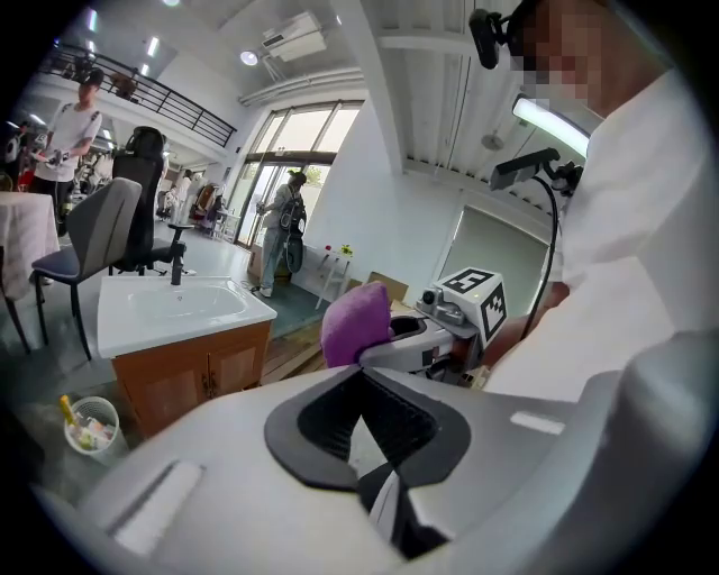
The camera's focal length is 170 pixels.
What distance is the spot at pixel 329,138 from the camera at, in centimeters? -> 323.1cm from the camera.
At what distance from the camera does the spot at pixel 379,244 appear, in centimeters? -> The spot at pixel 379,244 sits about 273.1cm away.
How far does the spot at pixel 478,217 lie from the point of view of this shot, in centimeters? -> 233.2cm.
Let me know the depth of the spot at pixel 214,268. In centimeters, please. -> It's roughly 211.6cm from the lens.
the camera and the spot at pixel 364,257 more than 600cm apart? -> no
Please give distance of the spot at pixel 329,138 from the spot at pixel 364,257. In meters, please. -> Around 3.130m, point to point.
